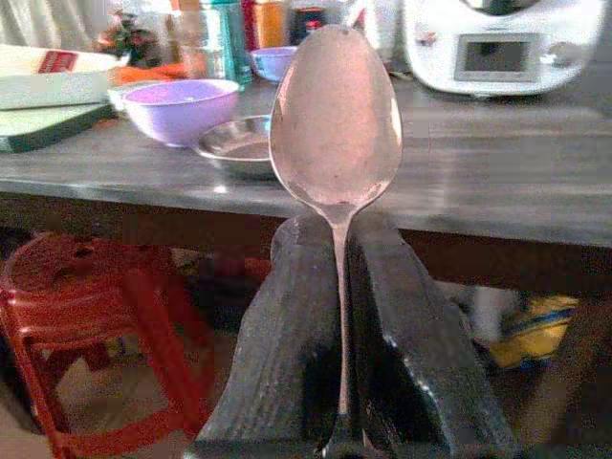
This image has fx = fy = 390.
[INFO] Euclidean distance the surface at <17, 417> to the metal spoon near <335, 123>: 115 centimetres
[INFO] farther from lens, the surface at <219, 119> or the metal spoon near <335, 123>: the surface at <219, 119>
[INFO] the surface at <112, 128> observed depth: 61 centimetres
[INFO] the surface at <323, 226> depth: 11 centimetres
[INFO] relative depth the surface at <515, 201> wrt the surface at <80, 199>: -5 centimetres
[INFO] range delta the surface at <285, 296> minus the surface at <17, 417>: -85 centimetres
